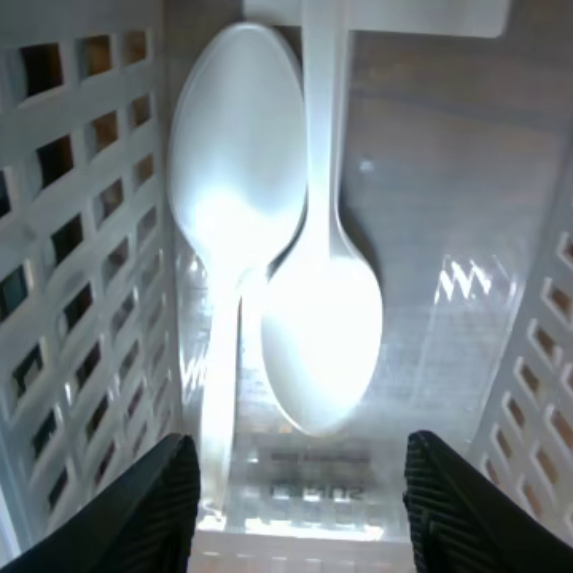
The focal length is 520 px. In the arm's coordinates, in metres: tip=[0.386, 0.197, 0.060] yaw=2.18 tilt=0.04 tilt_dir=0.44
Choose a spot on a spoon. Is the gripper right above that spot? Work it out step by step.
Spoon: pixel (323, 296)
Going straight down, the gripper lands at: (295, 311)
Error right in the image: about 0.008 m
Error up in the image: about 0.004 m
Image right, in the arm's axes = (cos(yaw), sin(yaw)) = (cos(2.18), sin(2.18)) = (-0.572, 0.820)
Image up, in the arm's axes = (-sin(yaw), cos(yaw)) = (-0.820, -0.572)
Move = error right * image right + error up * image up = 0.008 * (-0.572, 0.820) + 0.004 * (-0.820, -0.572) = (-0.008, 0.004) m
New position = tip + move = (0.386, 0.197) + (-0.008, 0.004) = (0.378, 0.201) m
Length of the move = sqrt((-0.008)^2 + 0.004^2) = 0.009 m
Lined up (within 0.02 m)? 0.009 < 0.02, so yes
